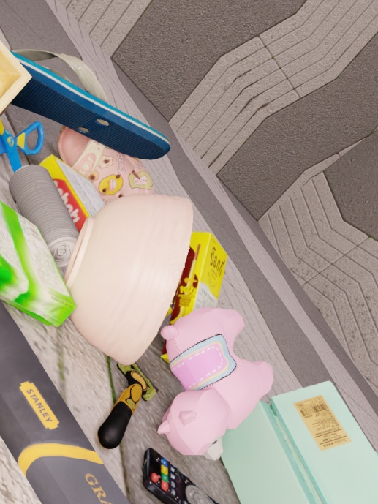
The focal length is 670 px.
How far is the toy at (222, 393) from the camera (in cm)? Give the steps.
Edge pixels: (215, 307), (215, 459)
Physical size ≈ 14.1 cm
Size in the image = 459 − 307 = 152 px
Depth = focal length × physical size ÷ size in the image = 670 × 14.1 ÷ 152 = 62.2 cm
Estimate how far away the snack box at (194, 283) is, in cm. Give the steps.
Edge pixels: (199, 231), (173, 323)
Physical size ≈ 10.6 cm
Size in the image = √((199 − 173)² + (323 − 231)²) = 96 px
Depth = focal length × physical size ÷ size in the image = 670 × 10.6 ÷ 96 = 74.0 cm
